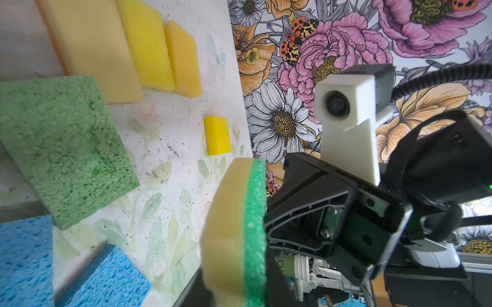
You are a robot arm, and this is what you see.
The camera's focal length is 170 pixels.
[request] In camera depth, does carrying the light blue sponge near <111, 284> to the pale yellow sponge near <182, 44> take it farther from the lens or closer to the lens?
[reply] farther
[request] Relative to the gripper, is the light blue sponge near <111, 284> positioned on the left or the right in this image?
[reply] left
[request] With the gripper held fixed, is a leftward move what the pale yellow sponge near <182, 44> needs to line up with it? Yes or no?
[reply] no
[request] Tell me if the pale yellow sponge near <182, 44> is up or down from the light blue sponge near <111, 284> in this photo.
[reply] up
